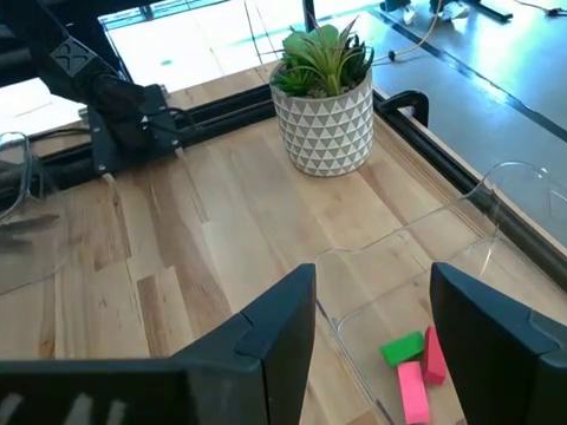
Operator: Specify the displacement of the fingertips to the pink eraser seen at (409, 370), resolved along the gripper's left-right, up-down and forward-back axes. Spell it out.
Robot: Fifty-two millimetres to the right, then two hundred four millimetres down, then one hundred eighty-six millimetres forward.
